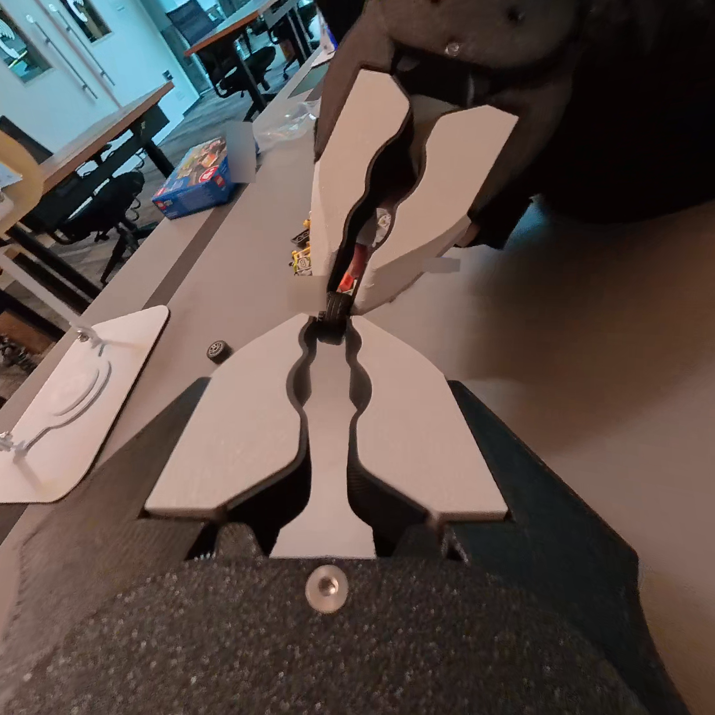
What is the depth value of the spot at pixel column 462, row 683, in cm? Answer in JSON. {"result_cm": 4.4}
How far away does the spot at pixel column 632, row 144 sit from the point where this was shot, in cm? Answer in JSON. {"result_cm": 21.9}
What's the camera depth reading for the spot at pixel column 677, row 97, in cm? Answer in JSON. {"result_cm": 20.1}
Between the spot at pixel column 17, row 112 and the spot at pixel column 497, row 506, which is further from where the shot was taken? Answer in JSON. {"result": "spot at pixel column 17, row 112"}
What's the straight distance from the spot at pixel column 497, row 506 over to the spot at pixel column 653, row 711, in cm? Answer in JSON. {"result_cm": 2.8}
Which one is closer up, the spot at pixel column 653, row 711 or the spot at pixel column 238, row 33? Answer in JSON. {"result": "spot at pixel column 653, row 711"}
